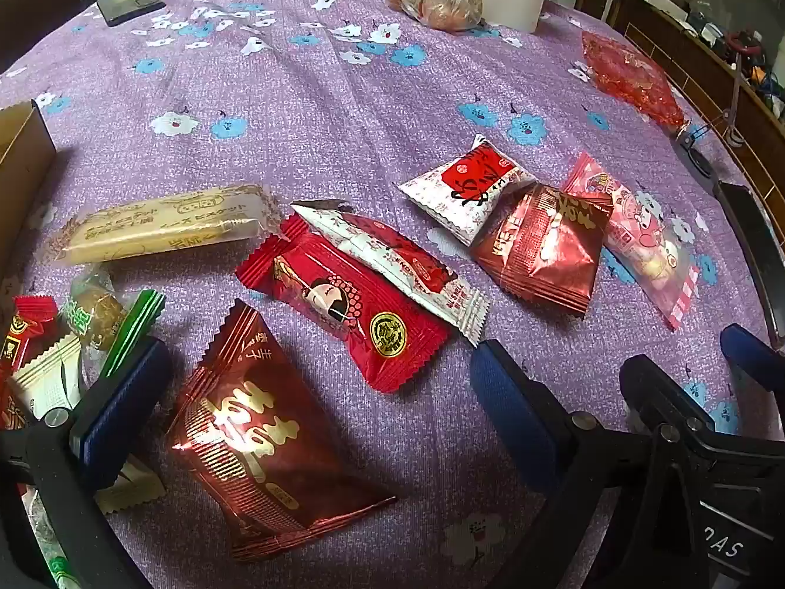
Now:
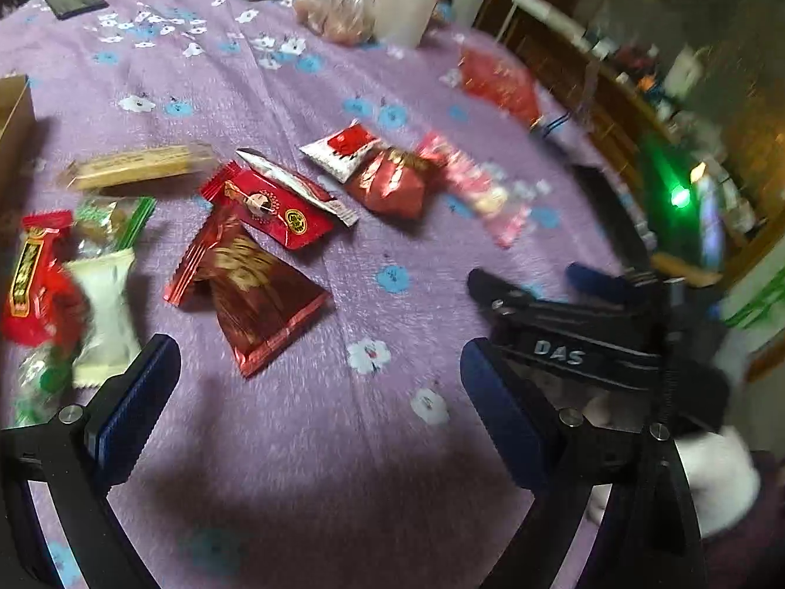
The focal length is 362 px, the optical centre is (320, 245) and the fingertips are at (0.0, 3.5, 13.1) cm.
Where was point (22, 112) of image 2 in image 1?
[28, 147]
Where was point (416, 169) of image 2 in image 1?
[580, 228]
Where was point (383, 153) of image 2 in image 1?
[529, 197]
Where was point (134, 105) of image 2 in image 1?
[169, 126]
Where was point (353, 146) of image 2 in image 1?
[481, 182]
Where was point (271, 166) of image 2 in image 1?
[349, 234]
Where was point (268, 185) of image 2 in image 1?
[345, 265]
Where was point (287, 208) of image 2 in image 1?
[375, 312]
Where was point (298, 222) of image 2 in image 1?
[391, 334]
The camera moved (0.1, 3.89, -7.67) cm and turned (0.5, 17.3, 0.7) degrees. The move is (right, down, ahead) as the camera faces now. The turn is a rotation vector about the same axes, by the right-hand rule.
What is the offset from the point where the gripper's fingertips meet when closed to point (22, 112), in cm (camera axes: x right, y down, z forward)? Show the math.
Same point in image 1: (28, 147)
Lens distortion: noticeable, but triangulation still works here
With the camera's turn undone = (28, 147) rotated by (-0.5, -17.3, -0.7) degrees = (-221, 118)
Disparity in x = -221 − 22 = -243 px
Pixels from centre = -221 − 320 = -541 px
Depth = (focal length × move right − pixels from centre × move ahead) / disparity = (362 × 0.1 − (-541) × (-7.67)) / (-243) = (36.2 − 4149.47) / (-243) = -4113.27 / (-243) = 16.9 cm
Right of the camera ≈ -20.0 cm
Down from the camera ≈ -8.9 cm
Offset = (right, down, depth) − fingertips = (-20.0, -8.9, 16.9) − (0.0, 3.5, 13.1) = (-20.0, -12.4, 3.8) cm
Between the fingers? no
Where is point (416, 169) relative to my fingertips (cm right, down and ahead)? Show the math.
Same point in image 1: (580, 228)
Lens distortion: noticeable, but triangulation still works here
With the camera's turn undone = (580, 228) rotated by (-0.5, -17.3, -0.7) degrees = (440, 231)
Disparity in y = 231 − 169 = 62 px
Pixels from centre = 231 − 245 = -14 px
Depth = (focal length × move down − pixels from centre × move ahead) / disparity = (362 × 3.89 − (-14) × (-7.67)) / 62 = (1408.18 − 107.38) / 62 = 1300.8 / 62 = 21.0 cm
Right of the camera ≈ 5.8 cm
Down from the camera ≈ -4.6 cm
Offset = (right, down, depth) − fingertips = (5.8, -4.6, 21.0) − (0.0, 3.5, 13.1) = (5.8, -8.1, 7.9) cm
Between the fingers? no
